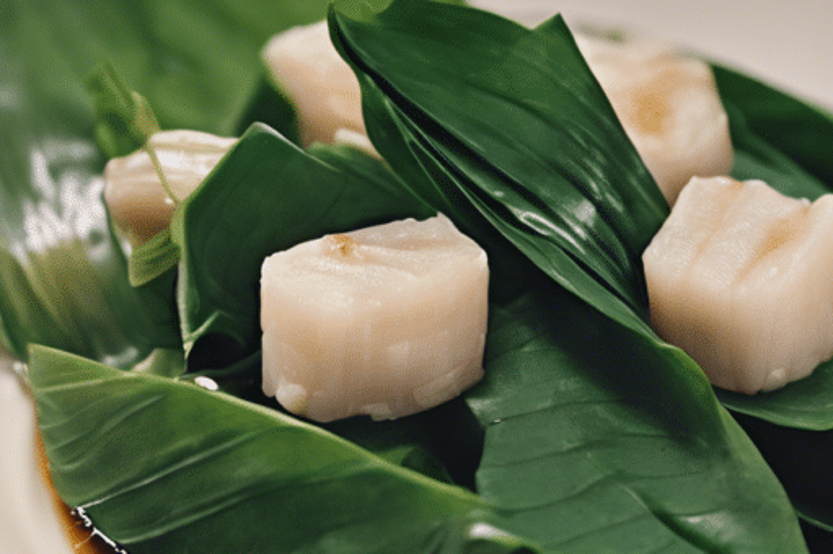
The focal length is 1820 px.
When you look at this photo, can you tell me which of the two, the pale scallop piece seen at column 375, row 320 or the large green leaf seen at column 157, row 54, is positioned farther away from the camera that took it? Use a full sentence. Between the large green leaf seen at column 157, row 54 and the pale scallop piece seen at column 375, row 320, the one that lies farther from the camera is the large green leaf.
Jaw opening for the pale scallop piece seen at column 375, row 320? Use a full sentence. From the image, the width of the pale scallop piece seen at column 375, row 320 is estimated at 1.3 in.
How far would I have to move to get from the large green leaf seen at column 157, row 54 to the pale scallop piece seen at column 375, row 320 in a straight line? Use a full sentence. Between the large green leaf seen at column 157, row 54 and the pale scallop piece seen at column 375, row 320, the distance is 4.0 in.
How far away does the green leaf seen at column 286, row 532 sit from the point where this was shot? Use a full sentence. Seen from the camera, the green leaf seen at column 286, row 532 lies at a depth of 9.2 in.
